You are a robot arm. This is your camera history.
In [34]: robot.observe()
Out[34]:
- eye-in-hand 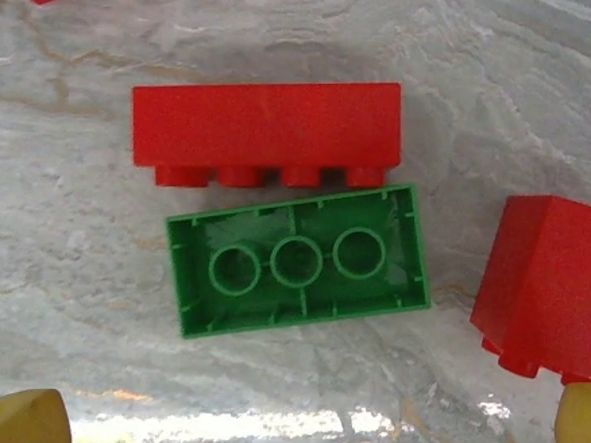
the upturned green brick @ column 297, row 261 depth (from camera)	14.3 cm
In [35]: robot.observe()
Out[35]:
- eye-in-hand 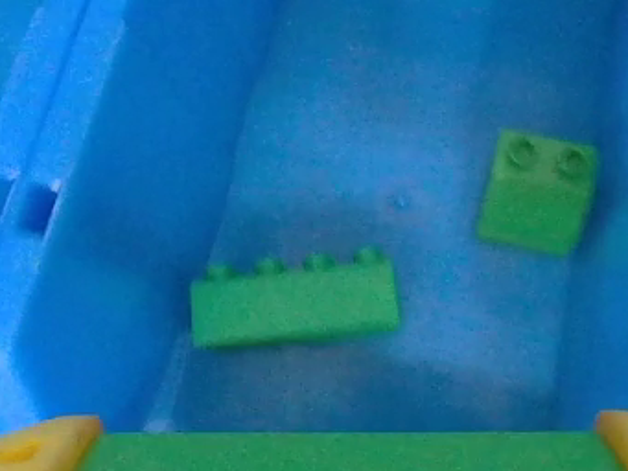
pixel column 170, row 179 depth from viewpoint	21.0 cm
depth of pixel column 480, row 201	25.4 cm
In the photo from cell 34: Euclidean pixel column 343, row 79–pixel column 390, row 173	3.1 cm
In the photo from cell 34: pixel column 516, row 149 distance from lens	14.9 cm
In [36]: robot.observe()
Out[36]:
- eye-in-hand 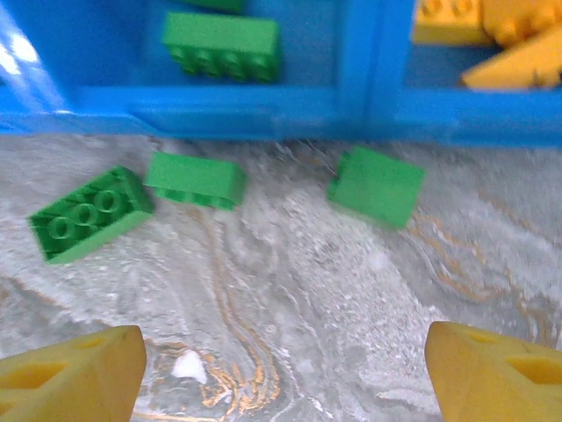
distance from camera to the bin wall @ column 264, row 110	15.8 cm
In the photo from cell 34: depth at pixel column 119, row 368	16.1 cm
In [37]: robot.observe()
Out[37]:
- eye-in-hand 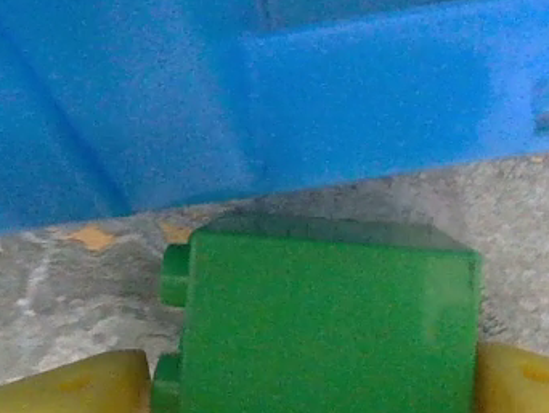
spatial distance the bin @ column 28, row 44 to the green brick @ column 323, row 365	5.7 cm
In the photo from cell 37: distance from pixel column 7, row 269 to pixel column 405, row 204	7.4 cm
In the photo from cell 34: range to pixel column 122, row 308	16.0 cm
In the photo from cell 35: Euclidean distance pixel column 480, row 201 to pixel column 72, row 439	19.2 cm
